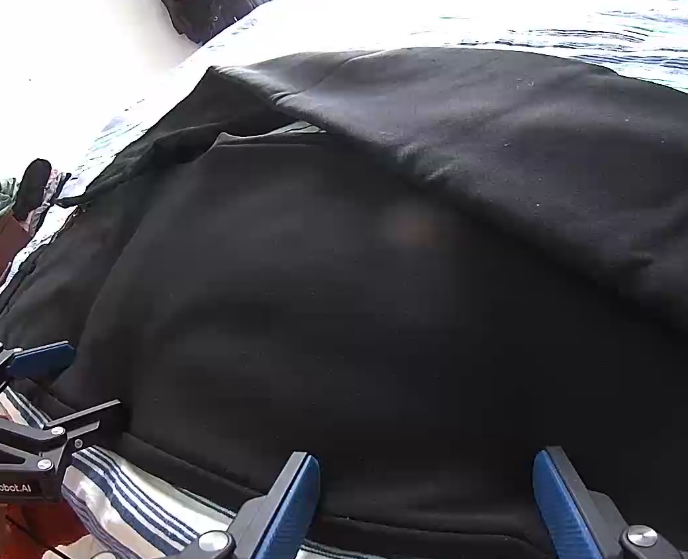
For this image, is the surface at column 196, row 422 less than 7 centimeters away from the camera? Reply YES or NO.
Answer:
NO
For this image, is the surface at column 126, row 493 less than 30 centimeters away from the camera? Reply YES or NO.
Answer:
YES
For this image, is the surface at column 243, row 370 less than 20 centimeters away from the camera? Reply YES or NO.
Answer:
YES
